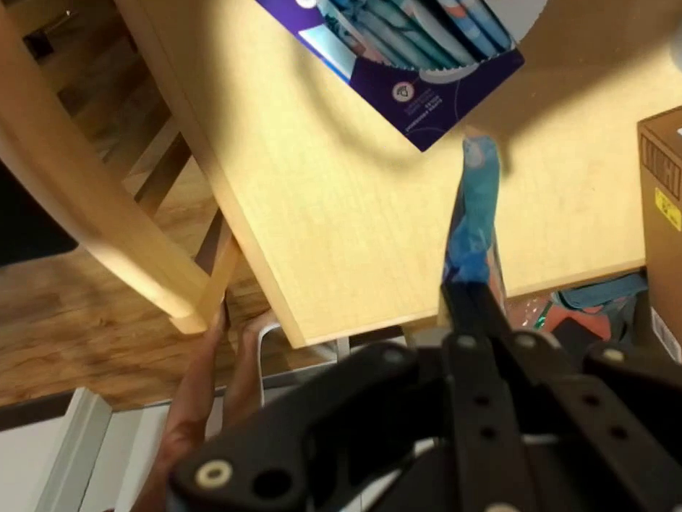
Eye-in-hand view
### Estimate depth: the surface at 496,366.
~11.9 centimetres

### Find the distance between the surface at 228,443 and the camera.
~9.4 centimetres

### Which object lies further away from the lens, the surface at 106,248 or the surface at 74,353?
the surface at 74,353

